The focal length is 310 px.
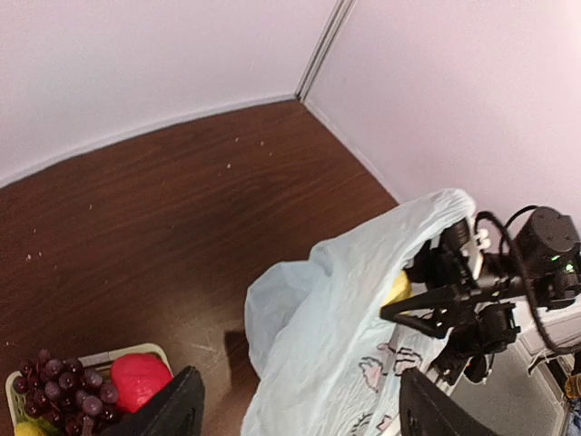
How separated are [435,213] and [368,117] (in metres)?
0.583

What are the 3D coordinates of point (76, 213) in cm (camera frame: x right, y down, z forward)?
(-37.7, -2.2, 42.5)

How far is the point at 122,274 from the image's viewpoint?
408 mm

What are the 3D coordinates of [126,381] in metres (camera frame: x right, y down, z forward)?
(-0.166, 0.149, 0.238)

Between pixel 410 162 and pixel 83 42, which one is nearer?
pixel 83 42

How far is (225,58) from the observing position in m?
0.590

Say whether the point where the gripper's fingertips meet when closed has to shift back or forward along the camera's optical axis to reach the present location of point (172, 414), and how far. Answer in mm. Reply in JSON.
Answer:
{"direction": "back", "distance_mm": 25}

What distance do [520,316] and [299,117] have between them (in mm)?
690

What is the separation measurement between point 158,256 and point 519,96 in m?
0.731

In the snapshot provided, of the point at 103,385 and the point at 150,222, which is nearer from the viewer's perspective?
the point at 103,385

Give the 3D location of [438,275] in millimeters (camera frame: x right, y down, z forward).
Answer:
(156, 54, 313)

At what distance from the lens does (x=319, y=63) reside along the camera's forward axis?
775 mm

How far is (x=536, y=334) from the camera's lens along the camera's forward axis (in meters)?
0.591

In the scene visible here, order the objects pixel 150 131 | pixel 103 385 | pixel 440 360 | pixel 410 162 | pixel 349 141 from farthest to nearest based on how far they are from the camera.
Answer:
pixel 349 141
pixel 410 162
pixel 150 131
pixel 440 360
pixel 103 385

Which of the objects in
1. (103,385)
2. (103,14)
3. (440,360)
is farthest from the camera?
(440,360)

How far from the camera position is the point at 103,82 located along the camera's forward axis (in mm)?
434

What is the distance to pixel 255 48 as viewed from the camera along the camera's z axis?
2.035ft

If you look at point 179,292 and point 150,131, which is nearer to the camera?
point 179,292

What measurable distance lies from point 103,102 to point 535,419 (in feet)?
3.947

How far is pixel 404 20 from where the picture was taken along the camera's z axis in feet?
1.852

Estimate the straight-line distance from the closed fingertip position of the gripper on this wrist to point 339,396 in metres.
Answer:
0.179

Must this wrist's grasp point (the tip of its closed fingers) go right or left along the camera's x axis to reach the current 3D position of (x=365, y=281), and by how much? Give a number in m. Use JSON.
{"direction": "right", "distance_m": 0.052}

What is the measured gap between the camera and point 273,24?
0.589m

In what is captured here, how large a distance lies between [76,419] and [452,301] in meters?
0.371

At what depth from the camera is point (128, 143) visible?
0.541 m

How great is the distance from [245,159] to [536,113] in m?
0.614

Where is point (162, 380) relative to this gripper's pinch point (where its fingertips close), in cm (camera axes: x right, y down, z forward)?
(-13.7, 10.0, 16.5)
